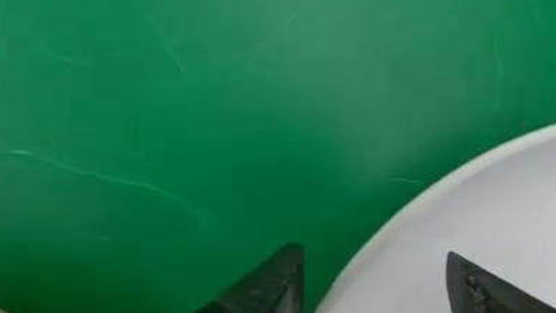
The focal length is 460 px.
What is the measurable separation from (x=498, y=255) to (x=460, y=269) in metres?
0.043

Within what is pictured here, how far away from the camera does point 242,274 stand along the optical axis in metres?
0.130

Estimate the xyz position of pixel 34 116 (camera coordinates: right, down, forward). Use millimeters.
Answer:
(-66, -11, 132)

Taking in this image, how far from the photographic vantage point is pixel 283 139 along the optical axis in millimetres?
129

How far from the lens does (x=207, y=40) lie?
130mm

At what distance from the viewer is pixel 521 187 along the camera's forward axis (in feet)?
0.400

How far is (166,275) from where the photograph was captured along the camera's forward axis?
0.131 metres

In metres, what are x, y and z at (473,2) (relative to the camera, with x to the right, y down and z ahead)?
(0.055, -0.044, 0.126)

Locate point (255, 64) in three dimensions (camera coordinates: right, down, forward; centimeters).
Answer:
(-0.6, -2.5, 12.9)

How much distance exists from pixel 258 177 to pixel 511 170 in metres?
0.070

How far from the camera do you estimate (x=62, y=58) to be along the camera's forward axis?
131 millimetres

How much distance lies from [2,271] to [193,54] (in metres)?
0.080

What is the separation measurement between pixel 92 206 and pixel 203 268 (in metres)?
0.035

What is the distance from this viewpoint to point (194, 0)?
0.425 feet

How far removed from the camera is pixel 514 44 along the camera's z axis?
0.126 meters

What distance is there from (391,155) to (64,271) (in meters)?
0.097

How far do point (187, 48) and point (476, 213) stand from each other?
92mm

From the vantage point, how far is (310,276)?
5.10 inches
